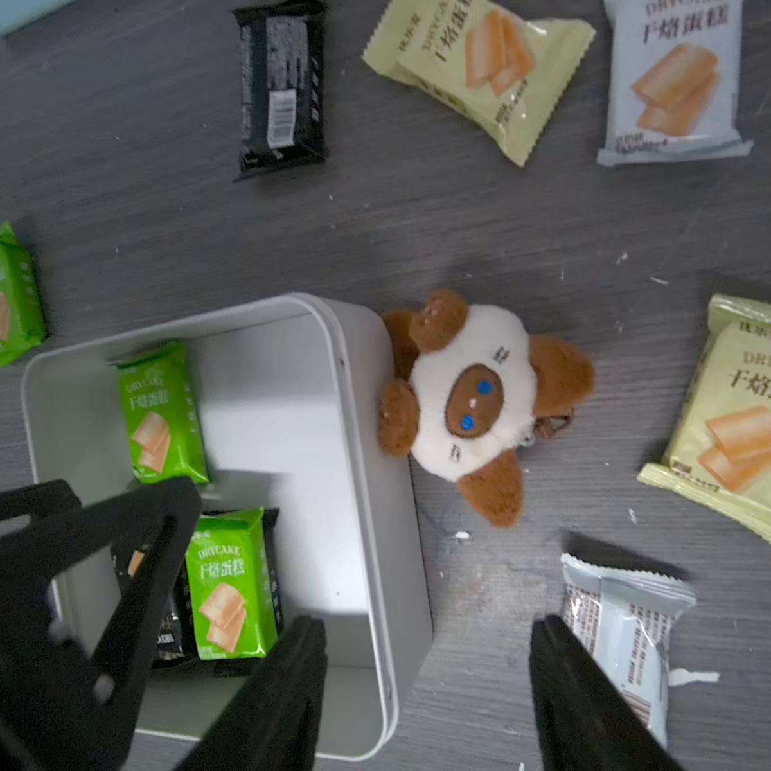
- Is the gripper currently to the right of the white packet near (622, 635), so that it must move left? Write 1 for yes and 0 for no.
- 0
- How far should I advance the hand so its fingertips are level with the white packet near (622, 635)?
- approx. 6.1 centimetres
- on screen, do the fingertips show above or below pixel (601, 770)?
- above
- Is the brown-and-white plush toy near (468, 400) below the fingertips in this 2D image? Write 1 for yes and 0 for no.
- 0
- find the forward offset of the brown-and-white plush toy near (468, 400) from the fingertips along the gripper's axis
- approx. 9.6 centimetres
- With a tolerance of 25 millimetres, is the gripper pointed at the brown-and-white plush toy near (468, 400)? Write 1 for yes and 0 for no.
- 1
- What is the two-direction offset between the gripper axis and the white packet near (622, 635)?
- 7.8 centimetres to the right, then 8.5 centimetres down
